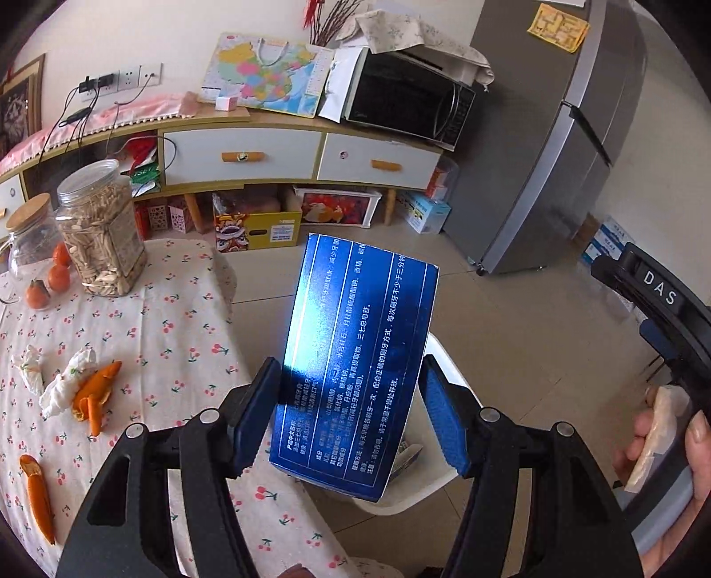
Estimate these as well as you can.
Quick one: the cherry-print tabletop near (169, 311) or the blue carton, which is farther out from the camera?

the cherry-print tabletop

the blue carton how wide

around 2.2 inches

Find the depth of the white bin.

around 10.0 inches

